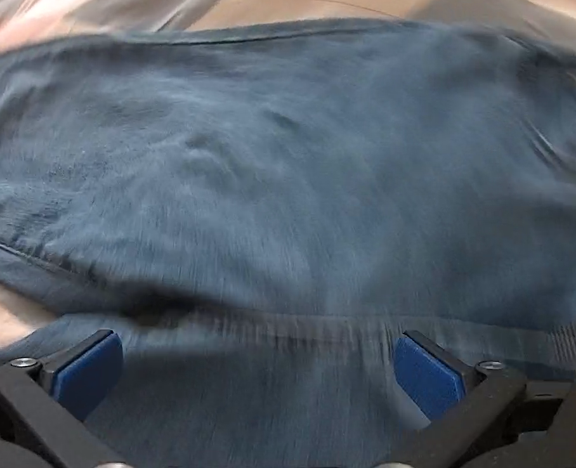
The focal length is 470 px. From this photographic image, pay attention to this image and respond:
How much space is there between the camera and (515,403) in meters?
0.079

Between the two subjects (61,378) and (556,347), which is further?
(556,347)

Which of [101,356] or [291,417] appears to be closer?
[101,356]

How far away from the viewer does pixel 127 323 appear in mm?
226

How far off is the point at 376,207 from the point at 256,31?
17.5 cm

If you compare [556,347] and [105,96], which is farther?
[105,96]

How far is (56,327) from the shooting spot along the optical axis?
0.758ft

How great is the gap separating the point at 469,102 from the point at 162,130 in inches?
7.53

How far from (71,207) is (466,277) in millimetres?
236

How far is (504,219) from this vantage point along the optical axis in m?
0.224

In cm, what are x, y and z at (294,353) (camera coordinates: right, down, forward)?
(0.3, 5.3, 20.6)

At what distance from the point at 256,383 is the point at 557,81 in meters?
0.258

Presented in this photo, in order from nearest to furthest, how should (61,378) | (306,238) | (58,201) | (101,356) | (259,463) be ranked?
(61,378) → (101,356) → (259,463) → (306,238) → (58,201)

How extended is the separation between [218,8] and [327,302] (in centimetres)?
25.5

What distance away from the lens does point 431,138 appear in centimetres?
25.0

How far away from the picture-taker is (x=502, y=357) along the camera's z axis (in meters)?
0.196

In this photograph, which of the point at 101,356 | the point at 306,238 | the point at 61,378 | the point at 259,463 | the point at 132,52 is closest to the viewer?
the point at 61,378

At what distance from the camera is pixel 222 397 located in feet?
0.675

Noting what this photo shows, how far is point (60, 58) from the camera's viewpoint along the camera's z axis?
356 mm

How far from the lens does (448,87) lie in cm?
26.5

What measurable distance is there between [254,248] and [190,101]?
128 mm

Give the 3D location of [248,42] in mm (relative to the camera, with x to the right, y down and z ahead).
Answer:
(-27, -139, 325)

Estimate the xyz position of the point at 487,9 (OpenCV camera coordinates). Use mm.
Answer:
(145, -158, 290)
